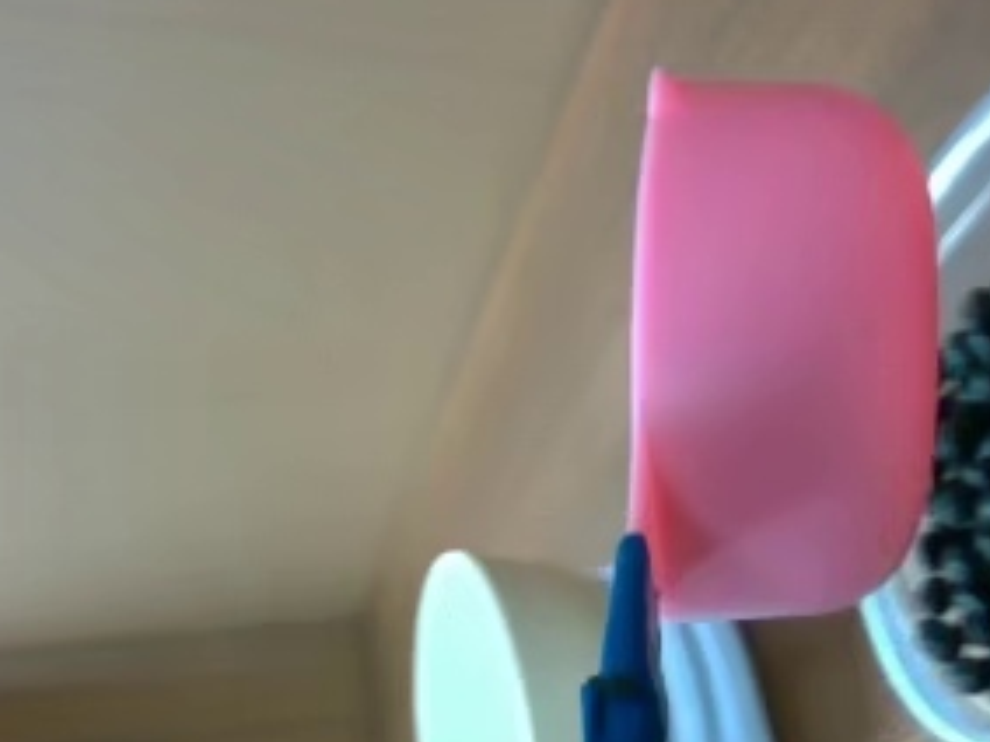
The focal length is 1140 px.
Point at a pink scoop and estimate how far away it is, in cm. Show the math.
Position in the image: (781, 274)
Endpoints: (780, 612), (789, 84)
Size in pixels = sqrt((789 - 780)^2 + (612 - 84)^2) = 528 px
Physical size: about 6.5 cm
Distance = focal length * physical size / size in pixels = 1140 * 6.5 / 528 = 14.0 cm
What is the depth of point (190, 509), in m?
0.946
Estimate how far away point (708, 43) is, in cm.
45.4
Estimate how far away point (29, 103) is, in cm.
53.2
